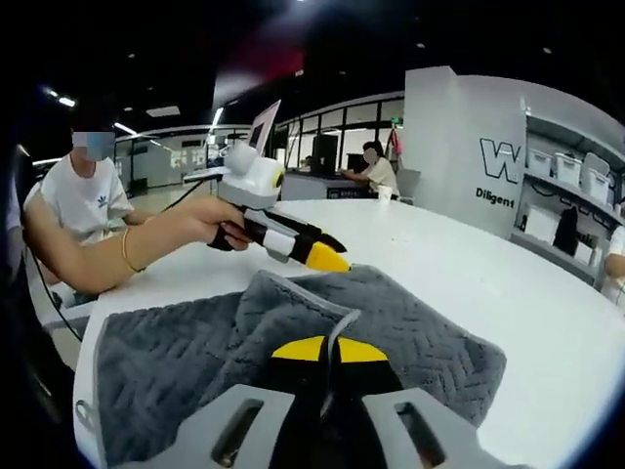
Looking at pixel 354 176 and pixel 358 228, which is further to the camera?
pixel 354 176

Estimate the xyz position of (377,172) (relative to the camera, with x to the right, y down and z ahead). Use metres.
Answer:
(0.621, -0.825, 2.215)

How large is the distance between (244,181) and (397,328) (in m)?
0.232

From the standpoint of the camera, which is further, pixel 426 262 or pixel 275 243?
pixel 426 262

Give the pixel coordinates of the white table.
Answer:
(508, 264)

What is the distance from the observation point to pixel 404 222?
25.84 inches

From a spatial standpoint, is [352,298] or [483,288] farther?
[483,288]

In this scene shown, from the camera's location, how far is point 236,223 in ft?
0.775

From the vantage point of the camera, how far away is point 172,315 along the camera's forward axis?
163 millimetres

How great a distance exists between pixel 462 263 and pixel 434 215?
554 millimetres

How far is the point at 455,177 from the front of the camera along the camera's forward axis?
2104mm

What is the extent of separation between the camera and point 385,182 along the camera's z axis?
7.340 ft

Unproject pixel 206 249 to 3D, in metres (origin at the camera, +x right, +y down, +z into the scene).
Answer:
(-0.217, 0.010, 0.341)

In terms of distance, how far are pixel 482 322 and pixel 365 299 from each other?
0.171 meters

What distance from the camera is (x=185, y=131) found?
4.448 m

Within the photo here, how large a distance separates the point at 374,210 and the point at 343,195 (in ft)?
5.639

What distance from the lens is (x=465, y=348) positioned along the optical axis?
0.147 m

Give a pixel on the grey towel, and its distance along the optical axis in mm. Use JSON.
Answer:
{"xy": [430, 342], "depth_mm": 161}

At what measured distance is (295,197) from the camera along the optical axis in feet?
8.907
